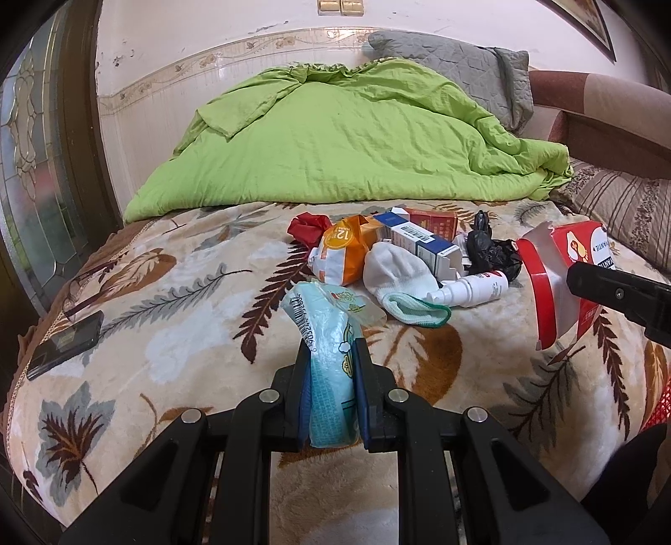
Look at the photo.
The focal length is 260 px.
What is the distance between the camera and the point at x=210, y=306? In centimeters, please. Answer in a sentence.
The camera is separated from the point at x=210, y=306 by 25.3 centimeters.
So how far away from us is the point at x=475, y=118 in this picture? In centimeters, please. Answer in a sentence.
The distance from the camera to the point at x=475, y=118 is 59.5 centimeters.
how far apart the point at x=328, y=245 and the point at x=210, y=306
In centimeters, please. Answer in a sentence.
The actual distance between the point at x=328, y=245 and the point at x=210, y=306 is close to 14.2 centimeters.
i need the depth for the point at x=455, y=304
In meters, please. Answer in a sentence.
Seen from the camera, the point at x=455, y=304 lies at a depth of 0.227 meters.
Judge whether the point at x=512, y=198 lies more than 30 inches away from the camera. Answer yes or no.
No.
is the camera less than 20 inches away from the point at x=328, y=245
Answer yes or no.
Yes.
